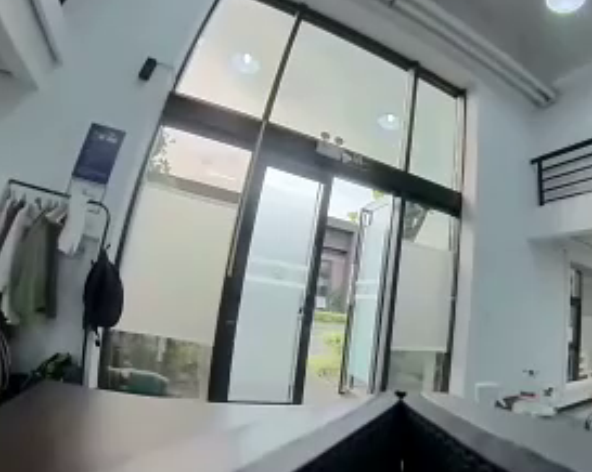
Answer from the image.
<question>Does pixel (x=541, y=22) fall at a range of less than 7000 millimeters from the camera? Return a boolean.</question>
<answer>True</answer>
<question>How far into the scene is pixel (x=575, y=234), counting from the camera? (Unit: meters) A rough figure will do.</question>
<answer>~3.14 meters</answer>
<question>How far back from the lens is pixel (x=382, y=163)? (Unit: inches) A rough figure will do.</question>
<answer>~134 inches</answer>
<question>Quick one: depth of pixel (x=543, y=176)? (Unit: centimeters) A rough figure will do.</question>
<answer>~374 centimeters</answer>
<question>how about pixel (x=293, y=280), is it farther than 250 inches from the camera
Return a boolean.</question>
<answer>False</answer>
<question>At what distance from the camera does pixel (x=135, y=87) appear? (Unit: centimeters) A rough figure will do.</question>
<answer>~259 centimeters</answer>
